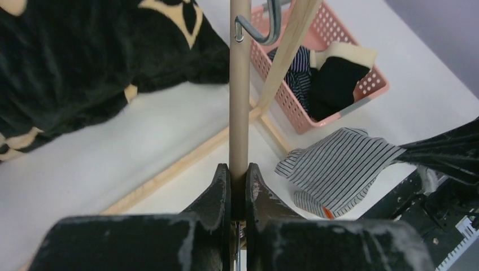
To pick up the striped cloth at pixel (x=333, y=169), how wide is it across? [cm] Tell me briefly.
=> Probably around 9.4cm.
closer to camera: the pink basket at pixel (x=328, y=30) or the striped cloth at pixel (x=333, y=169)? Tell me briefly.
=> The striped cloth, it seems.
